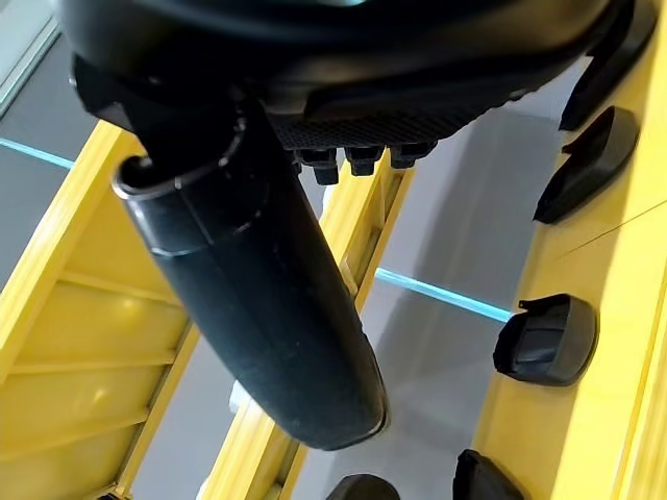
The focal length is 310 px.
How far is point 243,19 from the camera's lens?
0.04 metres

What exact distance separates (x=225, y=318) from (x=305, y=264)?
0.72 inches

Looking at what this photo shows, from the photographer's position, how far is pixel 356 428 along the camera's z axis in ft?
0.28

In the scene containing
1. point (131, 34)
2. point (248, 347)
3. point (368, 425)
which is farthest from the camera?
point (368, 425)

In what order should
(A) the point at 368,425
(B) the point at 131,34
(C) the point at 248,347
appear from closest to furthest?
1. (B) the point at 131,34
2. (C) the point at 248,347
3. (A) the point at 368,425

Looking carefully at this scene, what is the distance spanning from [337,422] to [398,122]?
0.07 m

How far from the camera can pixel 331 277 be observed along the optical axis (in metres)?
0.07

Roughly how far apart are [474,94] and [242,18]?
0.125 feet

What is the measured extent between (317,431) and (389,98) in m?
0.08

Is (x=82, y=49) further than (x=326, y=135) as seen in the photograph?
No

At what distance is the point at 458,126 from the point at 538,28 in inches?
0.85

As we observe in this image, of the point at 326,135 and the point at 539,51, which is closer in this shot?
the point at 539,51

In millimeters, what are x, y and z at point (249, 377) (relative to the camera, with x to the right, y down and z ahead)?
(-18, 26, 69)

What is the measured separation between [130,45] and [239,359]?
56 mm

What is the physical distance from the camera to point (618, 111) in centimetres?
50.0

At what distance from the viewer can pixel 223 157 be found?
4.9cm

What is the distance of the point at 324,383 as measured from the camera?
2.88 inches

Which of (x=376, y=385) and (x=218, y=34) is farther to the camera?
(x=376, y=385)

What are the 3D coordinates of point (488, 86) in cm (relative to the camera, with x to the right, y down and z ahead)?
(2.6, -2.9, 5.2)

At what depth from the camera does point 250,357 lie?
2.55 inches

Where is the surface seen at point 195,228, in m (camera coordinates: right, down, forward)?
(-0.022, -0.005, 0.051)

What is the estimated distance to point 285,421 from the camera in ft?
0.26

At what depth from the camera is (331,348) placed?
0.229 ft
